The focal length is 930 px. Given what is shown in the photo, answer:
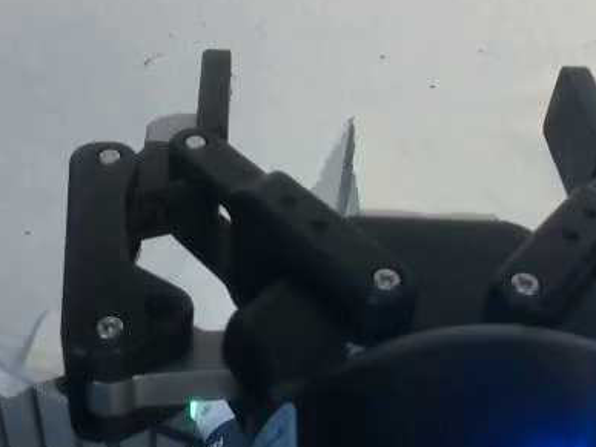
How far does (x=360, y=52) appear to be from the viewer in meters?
0.648

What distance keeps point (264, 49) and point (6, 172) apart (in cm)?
24.0

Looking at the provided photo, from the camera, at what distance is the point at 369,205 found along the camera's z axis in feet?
2.491

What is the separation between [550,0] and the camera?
618 millimetres

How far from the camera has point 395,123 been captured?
27.36 inches

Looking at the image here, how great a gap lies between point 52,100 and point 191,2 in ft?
0.451

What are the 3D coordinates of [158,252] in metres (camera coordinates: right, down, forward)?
(-0.119, 0.025, 0.798)

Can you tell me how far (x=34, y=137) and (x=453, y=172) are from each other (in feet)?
1.065

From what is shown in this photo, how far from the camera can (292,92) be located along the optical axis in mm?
674

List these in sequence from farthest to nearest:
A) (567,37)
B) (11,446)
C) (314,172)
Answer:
1. (11,446)
2. (314,172)
3. (567,37)

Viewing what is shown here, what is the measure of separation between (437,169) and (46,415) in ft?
1.738

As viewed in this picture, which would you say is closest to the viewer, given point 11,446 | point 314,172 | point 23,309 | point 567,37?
point 567,37

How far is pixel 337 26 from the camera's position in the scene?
2.073 ft

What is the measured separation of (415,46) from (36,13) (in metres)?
0.259

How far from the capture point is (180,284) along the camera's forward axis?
2.726 feet

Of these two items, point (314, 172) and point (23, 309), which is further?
point (23, 309)

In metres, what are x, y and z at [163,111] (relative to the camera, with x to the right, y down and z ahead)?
(-0.100, -0.083, 0.687)

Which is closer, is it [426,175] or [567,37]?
[567,37]

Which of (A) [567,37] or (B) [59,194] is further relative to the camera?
(B) [59,194]

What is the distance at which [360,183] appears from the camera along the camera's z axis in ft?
2.435

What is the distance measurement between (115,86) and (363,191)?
213 mm

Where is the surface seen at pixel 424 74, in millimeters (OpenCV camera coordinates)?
(90, -105, 661)

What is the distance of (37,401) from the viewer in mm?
986
